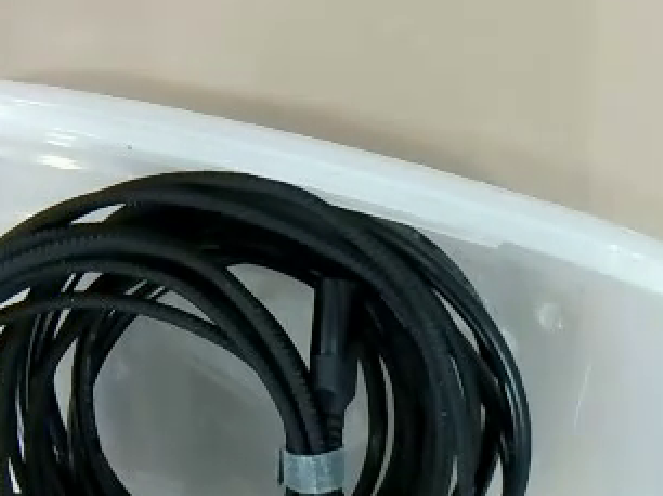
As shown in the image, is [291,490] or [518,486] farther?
[518,486]

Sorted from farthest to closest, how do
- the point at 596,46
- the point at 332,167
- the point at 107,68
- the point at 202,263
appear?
the point at 107,68 → the point at 596,46 → the point at 202,263 → the point at 332,167

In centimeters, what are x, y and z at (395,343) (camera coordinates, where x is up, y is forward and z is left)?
(-2.6, 21.3, -1.7)

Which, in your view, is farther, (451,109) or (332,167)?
(451,109)

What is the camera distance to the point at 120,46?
271 mm

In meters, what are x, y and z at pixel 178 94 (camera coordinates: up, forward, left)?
(0.055, 0.272, 0.054)

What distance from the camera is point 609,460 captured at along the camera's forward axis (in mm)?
277

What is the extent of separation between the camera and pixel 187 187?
0.189 m

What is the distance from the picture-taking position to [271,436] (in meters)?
0.286

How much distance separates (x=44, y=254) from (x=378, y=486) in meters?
0.121

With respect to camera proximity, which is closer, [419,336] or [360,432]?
[419,336]

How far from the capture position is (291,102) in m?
0.268

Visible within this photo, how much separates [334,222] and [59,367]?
4.67 inches

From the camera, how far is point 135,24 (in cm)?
26.9

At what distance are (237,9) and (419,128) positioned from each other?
76mm

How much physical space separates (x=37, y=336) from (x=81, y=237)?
5.6 centimetres

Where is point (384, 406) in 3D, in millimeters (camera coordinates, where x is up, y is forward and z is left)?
(-47, 232, -16)

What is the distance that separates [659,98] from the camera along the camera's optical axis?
0.253m

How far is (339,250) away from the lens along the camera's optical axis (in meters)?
0.190

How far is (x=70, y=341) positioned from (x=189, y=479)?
0.301 ft

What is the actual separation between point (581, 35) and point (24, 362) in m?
0.208

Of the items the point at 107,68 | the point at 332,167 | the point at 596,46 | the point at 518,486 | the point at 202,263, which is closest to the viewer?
the point at 332,167

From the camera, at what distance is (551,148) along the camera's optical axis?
10.26 inches
